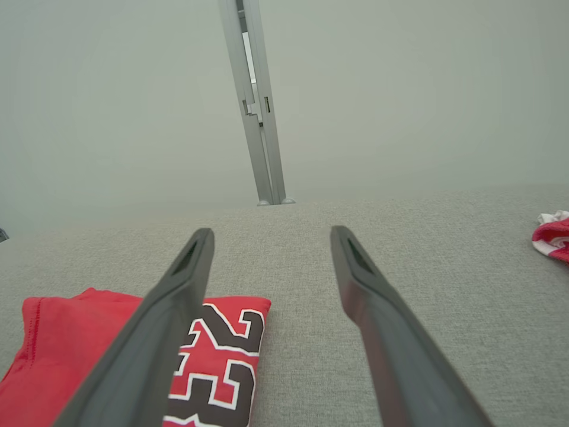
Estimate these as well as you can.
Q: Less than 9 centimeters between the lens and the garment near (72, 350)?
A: No
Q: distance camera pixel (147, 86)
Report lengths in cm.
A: 67.9 centimeters
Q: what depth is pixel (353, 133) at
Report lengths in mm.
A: 692 millimeters
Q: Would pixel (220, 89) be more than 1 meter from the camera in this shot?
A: No
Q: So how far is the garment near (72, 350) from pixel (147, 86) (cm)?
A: 64.5 centimeters
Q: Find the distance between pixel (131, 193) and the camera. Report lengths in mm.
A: 829 millimeters
